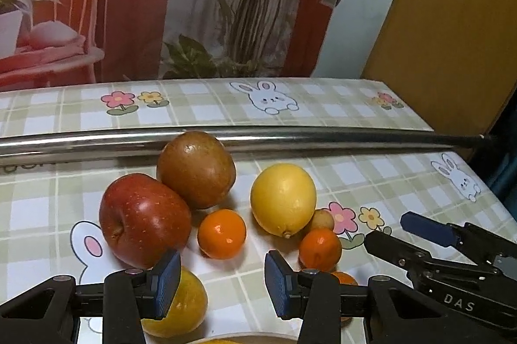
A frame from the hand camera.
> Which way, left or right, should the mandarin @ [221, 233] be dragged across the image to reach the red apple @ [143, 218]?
Left
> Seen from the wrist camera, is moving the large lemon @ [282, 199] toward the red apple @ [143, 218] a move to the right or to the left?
Left
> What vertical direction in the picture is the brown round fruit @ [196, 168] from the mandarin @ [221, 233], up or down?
Up
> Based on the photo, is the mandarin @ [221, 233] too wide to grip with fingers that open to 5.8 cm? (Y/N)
N
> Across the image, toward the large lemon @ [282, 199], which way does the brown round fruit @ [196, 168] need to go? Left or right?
Right
